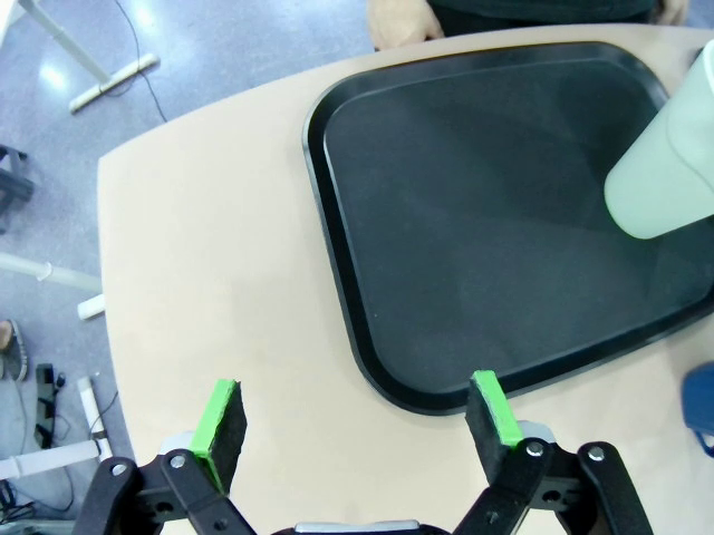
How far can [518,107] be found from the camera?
29.5cm

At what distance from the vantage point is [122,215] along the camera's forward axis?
316 millimetres

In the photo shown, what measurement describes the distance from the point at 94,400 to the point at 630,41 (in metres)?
1.673

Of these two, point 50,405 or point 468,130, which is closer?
point 468,130

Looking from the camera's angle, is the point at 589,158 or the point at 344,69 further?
the point at 344,69

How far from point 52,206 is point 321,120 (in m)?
1.728

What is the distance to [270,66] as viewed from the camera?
135.8 centimetres

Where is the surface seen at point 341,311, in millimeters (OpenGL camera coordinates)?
(-10, -26, -283)

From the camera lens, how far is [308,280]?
0.289m

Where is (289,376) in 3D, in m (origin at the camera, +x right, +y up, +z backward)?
(-0.047, -0.072, -0.278)

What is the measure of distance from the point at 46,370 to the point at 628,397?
1.687 m

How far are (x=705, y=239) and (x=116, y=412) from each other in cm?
157.9

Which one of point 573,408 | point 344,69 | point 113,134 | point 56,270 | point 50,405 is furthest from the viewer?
point 113,134

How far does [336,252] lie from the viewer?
0.276 m

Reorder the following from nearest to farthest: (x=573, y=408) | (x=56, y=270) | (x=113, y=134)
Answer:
(x=573, y=408) < (x=56, y=270) < (x=113, y=134)

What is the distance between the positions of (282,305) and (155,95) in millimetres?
1568

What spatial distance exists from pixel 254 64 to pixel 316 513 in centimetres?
152.6

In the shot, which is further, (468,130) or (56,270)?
(56,270)

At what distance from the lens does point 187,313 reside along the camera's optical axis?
294 millimetres

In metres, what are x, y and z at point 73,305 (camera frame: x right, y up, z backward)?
(-1.096, -0.122, -1.292)

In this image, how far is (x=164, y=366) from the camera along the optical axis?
0.288 meters

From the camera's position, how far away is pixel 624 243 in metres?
0.267

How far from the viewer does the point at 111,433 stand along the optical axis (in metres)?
1.187
